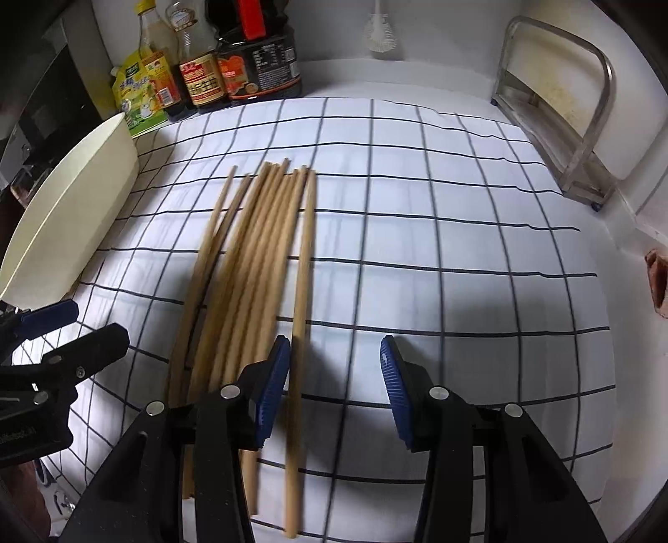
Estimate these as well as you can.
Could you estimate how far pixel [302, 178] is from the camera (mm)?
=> 181 millimeters.
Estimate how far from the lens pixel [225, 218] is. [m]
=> 0.170 meters.
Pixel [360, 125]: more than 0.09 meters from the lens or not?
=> Yes.
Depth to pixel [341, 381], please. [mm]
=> 119 millimeters.
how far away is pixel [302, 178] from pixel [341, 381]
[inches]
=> 5.7 inches.
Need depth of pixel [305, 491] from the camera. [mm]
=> 93 millimeters.
